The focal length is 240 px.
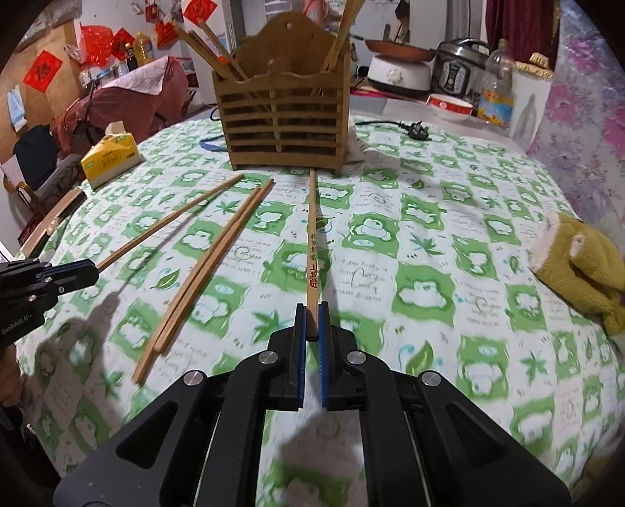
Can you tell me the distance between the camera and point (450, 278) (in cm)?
15.4

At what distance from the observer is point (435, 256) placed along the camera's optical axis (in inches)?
6.69

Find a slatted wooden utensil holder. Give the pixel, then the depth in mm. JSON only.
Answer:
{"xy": [283, 112], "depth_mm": 222}

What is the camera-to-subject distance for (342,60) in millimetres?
170

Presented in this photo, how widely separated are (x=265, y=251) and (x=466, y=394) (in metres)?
0.172

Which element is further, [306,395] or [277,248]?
[277,248]

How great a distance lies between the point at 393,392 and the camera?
5.7 cm

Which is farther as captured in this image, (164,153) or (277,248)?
(164,153)

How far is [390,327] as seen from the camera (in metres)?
0.134

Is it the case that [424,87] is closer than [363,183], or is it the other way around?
[363,183]

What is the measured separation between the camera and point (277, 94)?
0.209m

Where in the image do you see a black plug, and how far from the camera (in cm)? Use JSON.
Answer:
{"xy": [418, 131], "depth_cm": 34.0}

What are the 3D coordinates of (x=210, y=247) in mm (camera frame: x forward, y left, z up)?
(183, 83, 2)

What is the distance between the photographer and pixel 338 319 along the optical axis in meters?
0.140

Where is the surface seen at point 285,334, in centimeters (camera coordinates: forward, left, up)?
(9.5, 1.1, -3.5)

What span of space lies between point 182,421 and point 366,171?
10.85 inches

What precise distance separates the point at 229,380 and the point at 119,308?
0.505 ft

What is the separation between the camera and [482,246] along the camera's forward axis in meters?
0.176

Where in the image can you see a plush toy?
(582, 265)

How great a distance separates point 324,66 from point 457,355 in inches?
10.29
